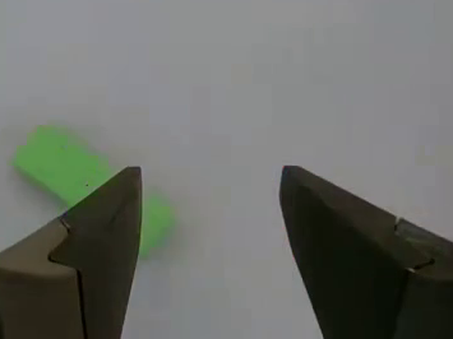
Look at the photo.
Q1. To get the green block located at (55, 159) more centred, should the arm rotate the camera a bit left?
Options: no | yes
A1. yes

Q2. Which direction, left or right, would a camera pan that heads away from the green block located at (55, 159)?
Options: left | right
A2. right

